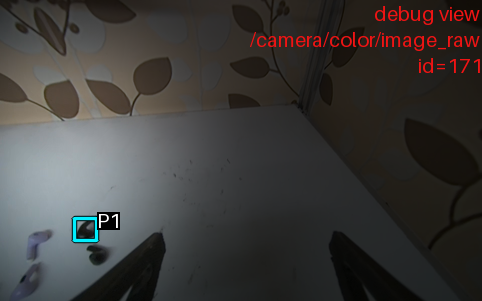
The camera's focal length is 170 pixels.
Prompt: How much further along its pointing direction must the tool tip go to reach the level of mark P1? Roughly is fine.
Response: Approx. 9 centimeters

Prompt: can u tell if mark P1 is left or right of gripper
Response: Left

